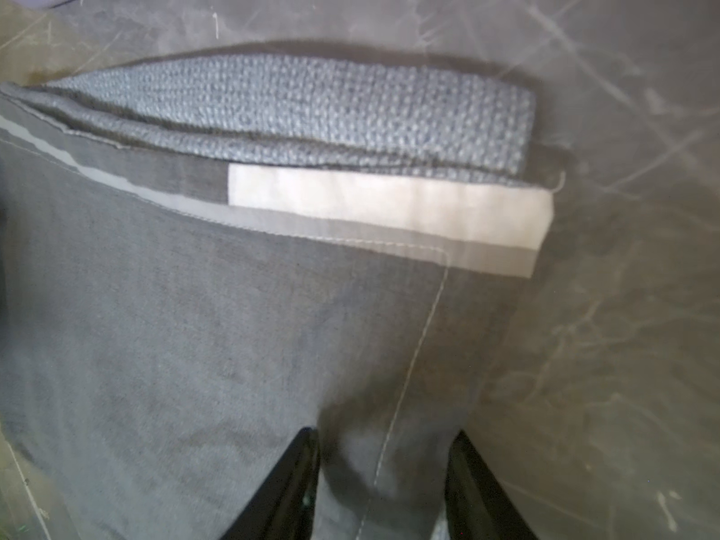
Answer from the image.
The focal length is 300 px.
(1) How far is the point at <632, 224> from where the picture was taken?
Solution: The camera is 71 mm from the point at <632, 224>.
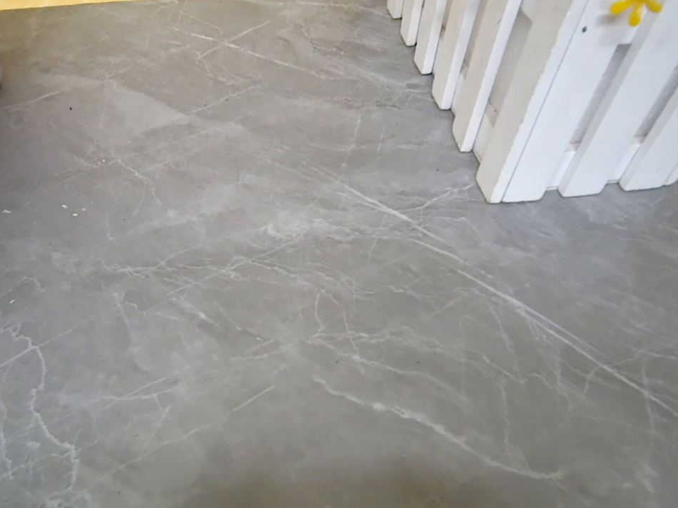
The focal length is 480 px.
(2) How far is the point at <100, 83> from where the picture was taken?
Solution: The camera is 303 mm from the point at <100, 83>.
